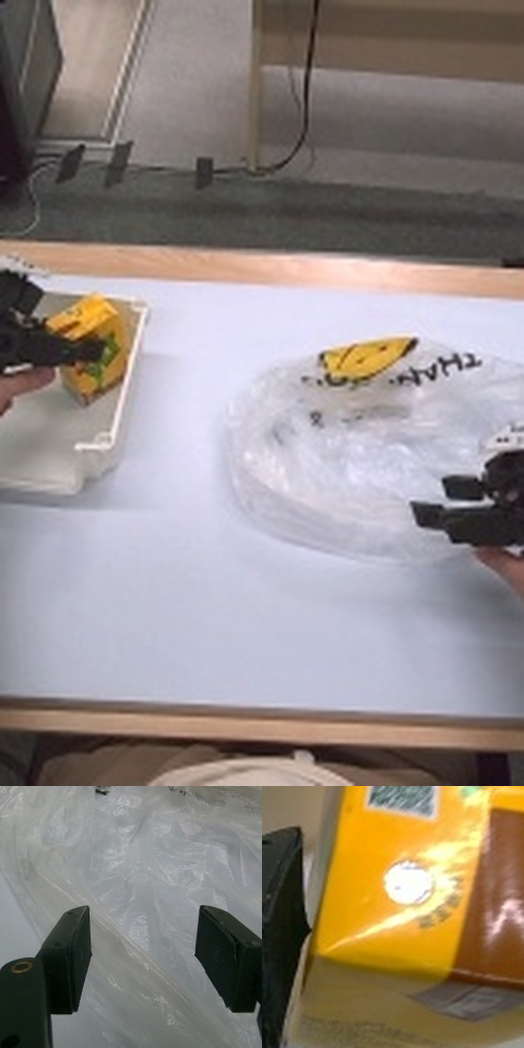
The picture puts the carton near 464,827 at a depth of 69 millimeters.
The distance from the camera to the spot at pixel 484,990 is 68 millimeters.
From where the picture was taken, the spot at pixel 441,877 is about 67 millimeters away.
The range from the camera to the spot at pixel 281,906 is 82 millimeters.
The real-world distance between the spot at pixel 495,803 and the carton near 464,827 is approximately 7 millimeters.
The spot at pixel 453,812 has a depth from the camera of 69 millimeters.
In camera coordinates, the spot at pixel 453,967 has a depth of 66 millimeters.
